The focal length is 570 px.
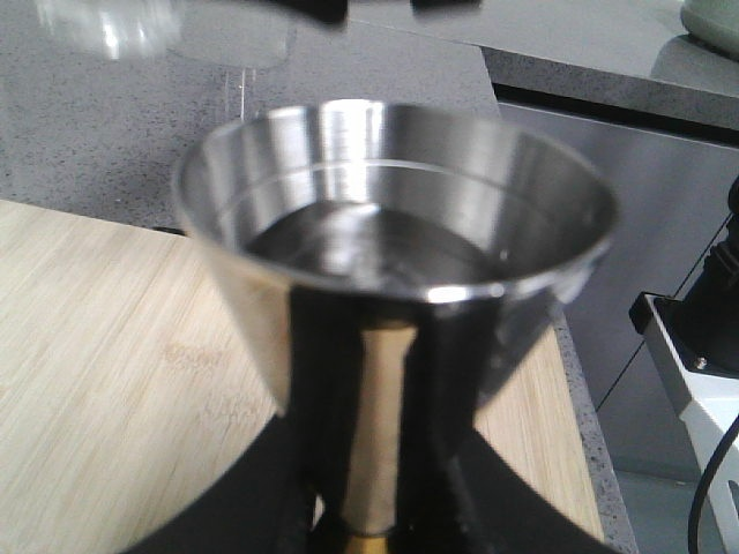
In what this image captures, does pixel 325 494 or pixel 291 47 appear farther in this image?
pixel 291 47

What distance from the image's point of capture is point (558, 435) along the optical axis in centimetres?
21.5

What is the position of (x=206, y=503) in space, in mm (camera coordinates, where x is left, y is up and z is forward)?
(18, -28, 63)

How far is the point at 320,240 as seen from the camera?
0.366 feet

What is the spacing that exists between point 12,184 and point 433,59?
16.91 inches

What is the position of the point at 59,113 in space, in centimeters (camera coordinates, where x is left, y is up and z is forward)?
(20.3, 9.2, 37.5)

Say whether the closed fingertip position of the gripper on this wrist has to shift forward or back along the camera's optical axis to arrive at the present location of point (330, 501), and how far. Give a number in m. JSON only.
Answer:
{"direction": "back", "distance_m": 0.044}

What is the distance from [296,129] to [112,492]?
13.1 cm

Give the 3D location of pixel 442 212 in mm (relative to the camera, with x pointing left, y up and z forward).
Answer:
(-14, 8, 113)

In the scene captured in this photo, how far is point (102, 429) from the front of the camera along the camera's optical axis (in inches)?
7.31

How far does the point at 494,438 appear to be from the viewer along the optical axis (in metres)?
0.208

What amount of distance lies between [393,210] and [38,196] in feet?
0.858

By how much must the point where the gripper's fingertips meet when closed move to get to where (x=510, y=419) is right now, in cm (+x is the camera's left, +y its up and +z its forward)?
(-5.4, -3.0, 10.1)

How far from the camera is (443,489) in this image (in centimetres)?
7.2

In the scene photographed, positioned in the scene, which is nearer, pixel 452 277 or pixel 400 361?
pixel 400 361

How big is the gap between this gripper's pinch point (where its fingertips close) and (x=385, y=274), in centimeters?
2.9

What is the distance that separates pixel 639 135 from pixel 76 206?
63.3 centimetres

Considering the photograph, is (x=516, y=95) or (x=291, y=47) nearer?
(x=291, y=47)

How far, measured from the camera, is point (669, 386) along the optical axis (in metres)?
0.430

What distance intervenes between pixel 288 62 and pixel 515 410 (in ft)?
1.318

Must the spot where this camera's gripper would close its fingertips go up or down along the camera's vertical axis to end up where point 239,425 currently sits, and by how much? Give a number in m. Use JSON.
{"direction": "down", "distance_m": 0.026}

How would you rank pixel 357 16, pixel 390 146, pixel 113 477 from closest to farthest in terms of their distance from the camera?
pixel 390 146
pixel 113 477
pixel 357 16

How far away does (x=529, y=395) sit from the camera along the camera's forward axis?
8.99 inches

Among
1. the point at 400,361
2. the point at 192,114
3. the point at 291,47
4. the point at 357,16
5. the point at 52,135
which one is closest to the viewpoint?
the point at 400,361

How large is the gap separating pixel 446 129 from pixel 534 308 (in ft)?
0.177

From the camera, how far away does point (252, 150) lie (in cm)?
9.8

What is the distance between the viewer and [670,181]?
0.724 meters
